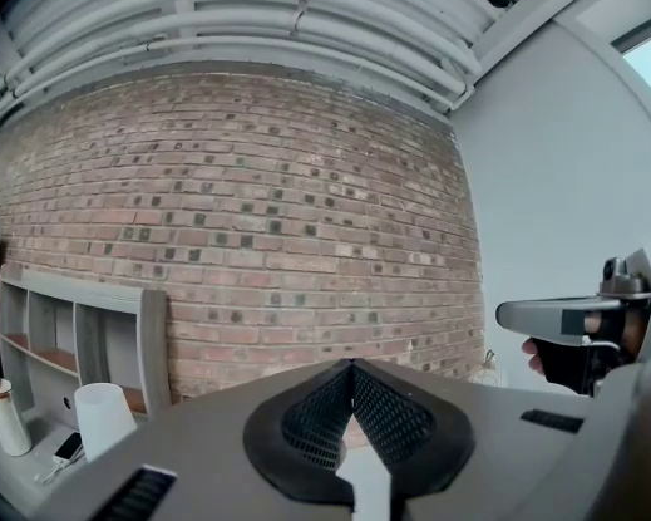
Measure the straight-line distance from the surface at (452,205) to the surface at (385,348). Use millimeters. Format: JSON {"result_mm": 806}
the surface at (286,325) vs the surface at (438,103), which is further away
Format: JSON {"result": "surface at (438,103)"}
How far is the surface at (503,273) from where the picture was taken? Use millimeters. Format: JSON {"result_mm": 724}
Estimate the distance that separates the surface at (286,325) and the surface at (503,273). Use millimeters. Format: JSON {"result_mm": 1054}
